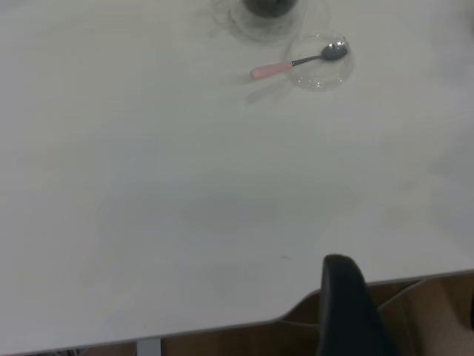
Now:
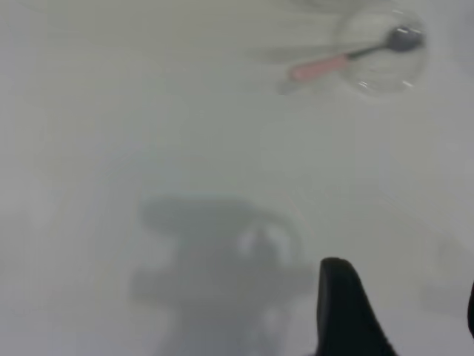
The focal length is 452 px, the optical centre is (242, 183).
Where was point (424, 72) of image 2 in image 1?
[354, 70]
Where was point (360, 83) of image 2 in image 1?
[308, 85]
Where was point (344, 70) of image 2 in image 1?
[293, 79]
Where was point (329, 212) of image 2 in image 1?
[307, 178]
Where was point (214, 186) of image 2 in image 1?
[209, 174]
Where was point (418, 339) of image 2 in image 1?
[408, 265]
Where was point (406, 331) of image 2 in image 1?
[396, 260]
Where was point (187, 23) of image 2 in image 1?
[170, 69]
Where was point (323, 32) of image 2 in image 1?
[272, 58]
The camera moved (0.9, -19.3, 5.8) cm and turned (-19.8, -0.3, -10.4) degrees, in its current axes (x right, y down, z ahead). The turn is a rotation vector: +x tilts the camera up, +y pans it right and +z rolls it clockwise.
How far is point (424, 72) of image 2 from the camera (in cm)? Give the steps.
Same point in image 1: (354, 70)
Lens distortion: small
With the camera's turn undone = (354, 70) rotated by (19.8, 0.3, 10.4) degrees = (412, -91)
Disparity in y = -91 − 72 = -163 px
Pixels from centre = -91 − 183 = -274 px
Depth = (focal length × move down − pixels from centre × move ahead) ÷ disparity = (452 × (-19.3) − (-274) × 5.8) ÷ (-163) = (-8723.6 − (-1589.2)) ÷ (-163) = -7134.4 ÷ (-163) = 43.8 cm
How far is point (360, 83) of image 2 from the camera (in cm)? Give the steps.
Same point in image 1: (308, 85)
Lens distortion: small
With the camera's turn undone = (308, 85) rotated by (19.8, 0.3, 10.4) degrees = (355, -82)
Disparity in y = -82 − 83 = -165 px
Pixels from centre = -82 − 183 = -265 px
Depth = (focal length × move down − pixels from centre × move ahead) ÷ disparity = (452 × (-19.3) − (-265) × 5.8) ÷ (-165) = (-8723.6 − (-1537)) ÷ (-165) = -7186.6 ÷ (-165) = 43.6 cm
